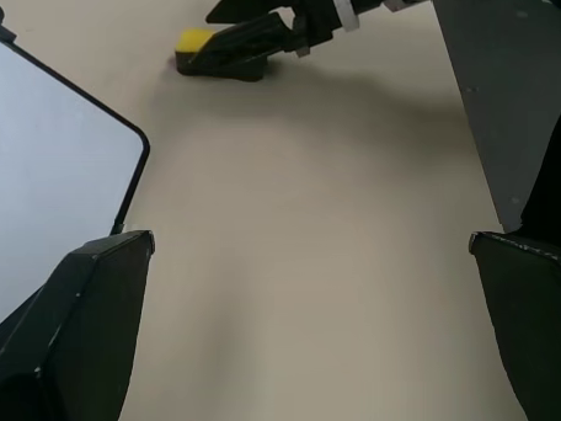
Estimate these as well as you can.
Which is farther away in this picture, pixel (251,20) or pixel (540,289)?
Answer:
pixel (251,20)
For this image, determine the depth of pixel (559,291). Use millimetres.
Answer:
75
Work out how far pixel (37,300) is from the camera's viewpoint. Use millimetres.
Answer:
67
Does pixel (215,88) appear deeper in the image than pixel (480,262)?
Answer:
Yes
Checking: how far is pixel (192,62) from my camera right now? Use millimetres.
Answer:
356
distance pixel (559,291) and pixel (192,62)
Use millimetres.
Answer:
325
